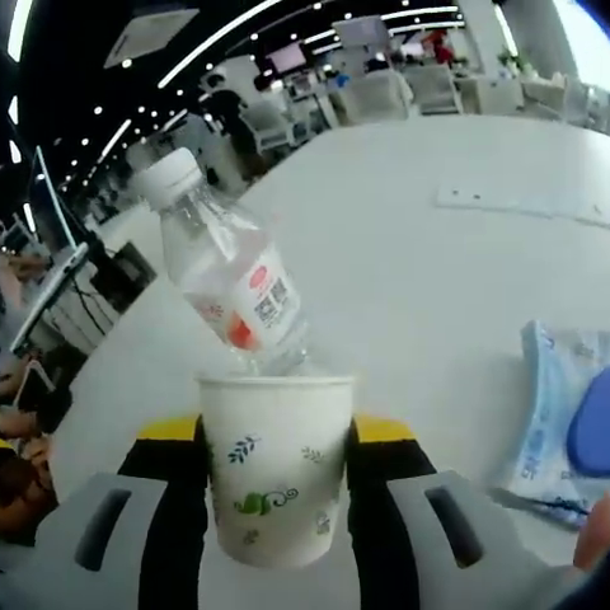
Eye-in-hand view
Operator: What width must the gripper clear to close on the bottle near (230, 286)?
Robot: 5.6 cm
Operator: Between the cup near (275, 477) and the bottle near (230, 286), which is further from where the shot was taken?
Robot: the bottle
